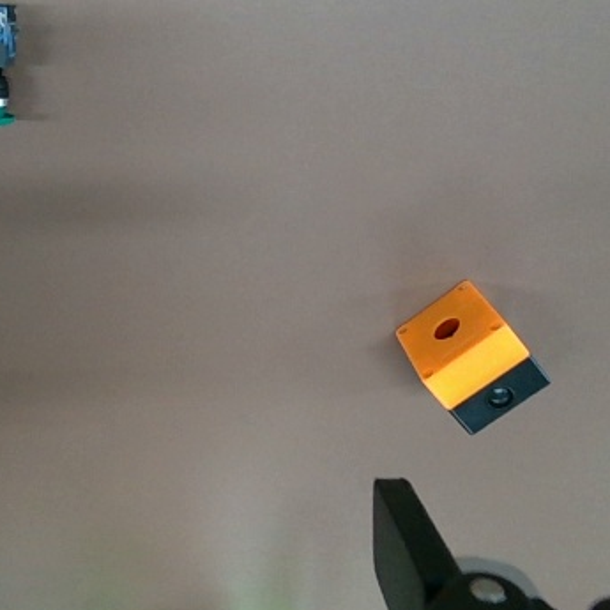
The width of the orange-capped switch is 70 millimeters.
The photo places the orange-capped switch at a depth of 482 millimeters.
